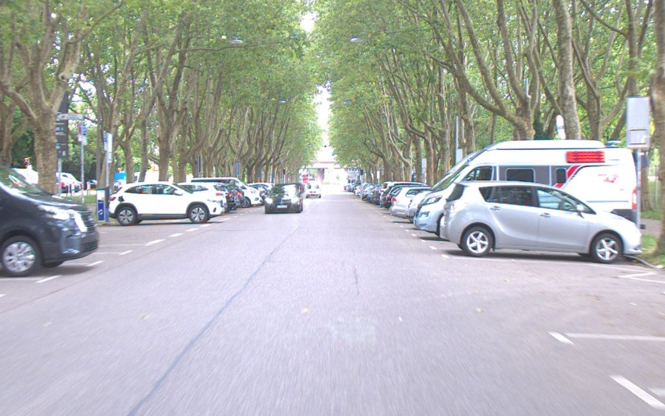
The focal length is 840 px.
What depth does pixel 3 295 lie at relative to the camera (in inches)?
475

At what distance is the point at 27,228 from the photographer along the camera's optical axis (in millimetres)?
14363

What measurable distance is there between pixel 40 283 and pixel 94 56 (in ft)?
186

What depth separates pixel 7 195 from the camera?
14.3m

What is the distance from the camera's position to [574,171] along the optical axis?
2279 centimetres

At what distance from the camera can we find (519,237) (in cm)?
1808

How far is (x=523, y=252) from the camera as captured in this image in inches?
769

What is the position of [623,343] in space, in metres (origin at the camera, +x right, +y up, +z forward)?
(2.97, -1.31, 8.56)

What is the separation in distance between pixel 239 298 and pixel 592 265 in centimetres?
876

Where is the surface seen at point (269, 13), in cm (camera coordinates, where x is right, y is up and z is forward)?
(-355, 1039, 4717)

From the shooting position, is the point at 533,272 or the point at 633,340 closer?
the point at 633,340

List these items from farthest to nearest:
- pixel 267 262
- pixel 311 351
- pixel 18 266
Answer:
pixel 267 262, pixel 18 266, pixel 311 351

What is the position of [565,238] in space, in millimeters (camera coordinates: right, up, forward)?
(5026, -625, 18044)

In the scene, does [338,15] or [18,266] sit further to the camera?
[338,15]

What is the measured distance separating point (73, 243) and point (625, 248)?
37.2 ft

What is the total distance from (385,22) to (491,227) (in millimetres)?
33981

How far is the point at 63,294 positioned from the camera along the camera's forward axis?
12.2 metres

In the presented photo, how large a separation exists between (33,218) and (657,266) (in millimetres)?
12220

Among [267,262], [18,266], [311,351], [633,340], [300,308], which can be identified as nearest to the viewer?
[311,351]

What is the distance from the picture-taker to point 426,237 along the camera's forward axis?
2393 cm

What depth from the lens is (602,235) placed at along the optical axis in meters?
18.0

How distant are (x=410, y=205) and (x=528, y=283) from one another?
50.2ft

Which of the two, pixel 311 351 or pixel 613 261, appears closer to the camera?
pixel 311 351
